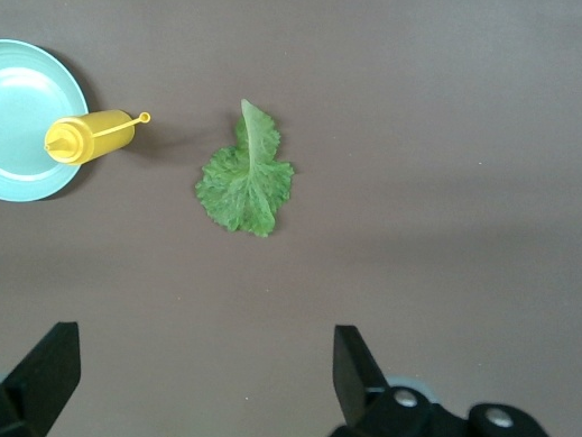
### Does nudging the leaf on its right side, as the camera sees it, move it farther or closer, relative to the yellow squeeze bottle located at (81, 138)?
Closer

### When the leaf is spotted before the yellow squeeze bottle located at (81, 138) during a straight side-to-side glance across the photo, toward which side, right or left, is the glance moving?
Left

